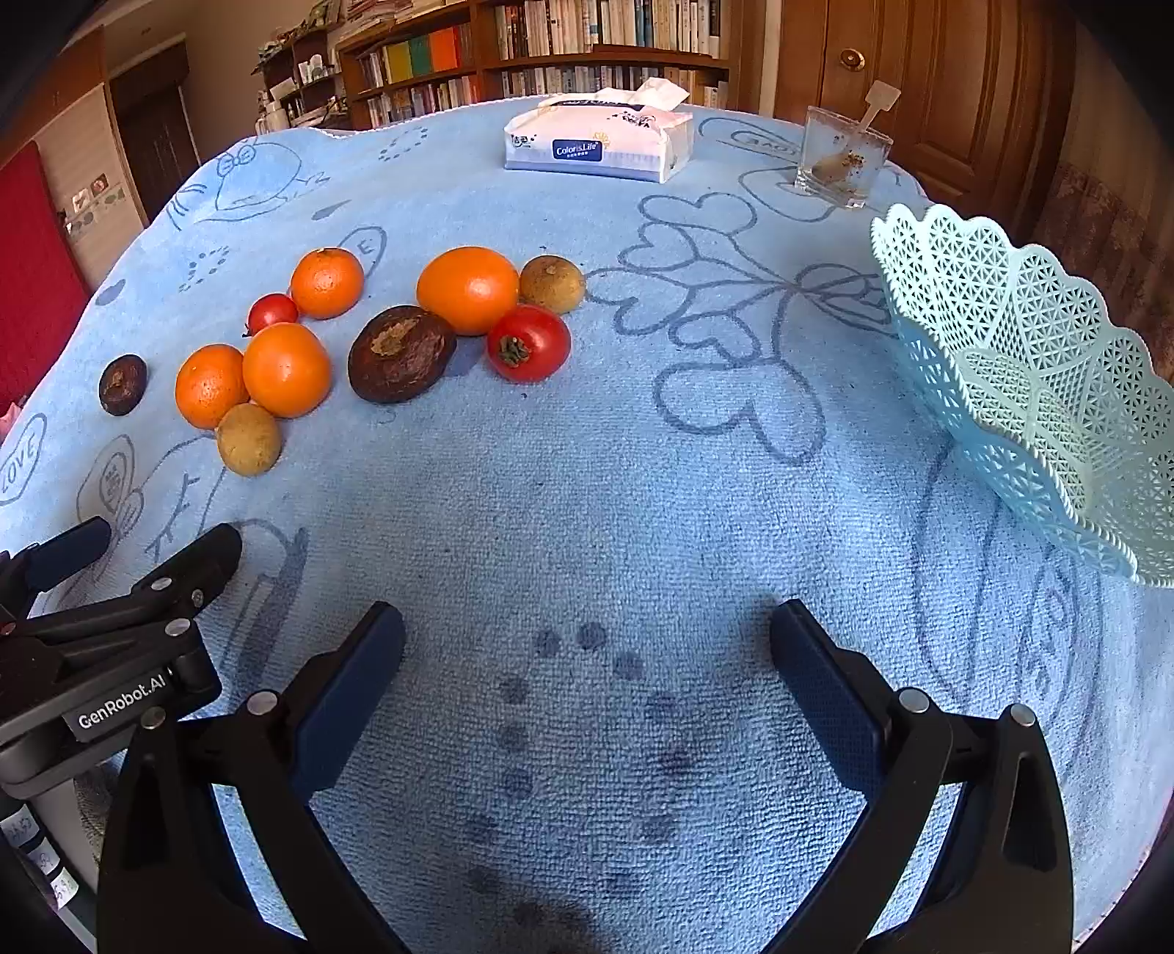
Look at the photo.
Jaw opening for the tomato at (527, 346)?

2.7 centimetres

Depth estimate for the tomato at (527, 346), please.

14.1 centimetres

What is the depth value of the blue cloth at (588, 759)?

8.7 centimetres

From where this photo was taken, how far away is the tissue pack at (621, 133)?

23.6 centimetres

